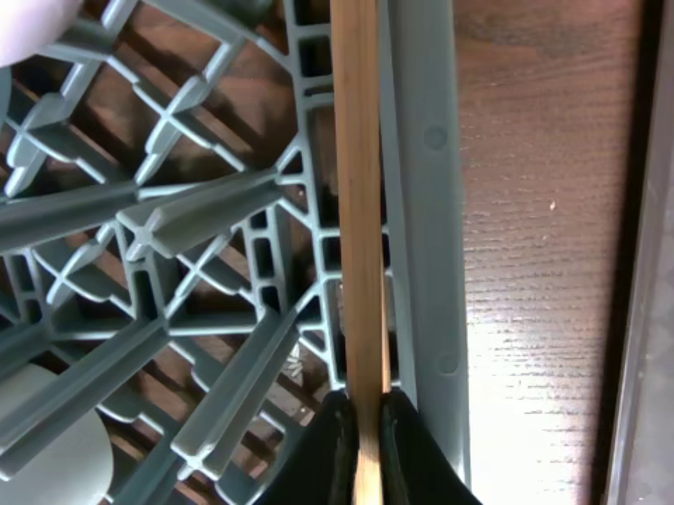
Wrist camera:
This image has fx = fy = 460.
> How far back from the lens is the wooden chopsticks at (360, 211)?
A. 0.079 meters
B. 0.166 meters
A.
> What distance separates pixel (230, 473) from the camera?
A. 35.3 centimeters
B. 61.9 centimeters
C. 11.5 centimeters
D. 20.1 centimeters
D.
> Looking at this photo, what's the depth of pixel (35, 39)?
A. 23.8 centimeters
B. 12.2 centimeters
B.
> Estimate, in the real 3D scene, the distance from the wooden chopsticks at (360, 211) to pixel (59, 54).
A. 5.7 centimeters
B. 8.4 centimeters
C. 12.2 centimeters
C.
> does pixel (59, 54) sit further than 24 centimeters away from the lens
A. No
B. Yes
A.
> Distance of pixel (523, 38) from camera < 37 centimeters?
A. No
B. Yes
B.
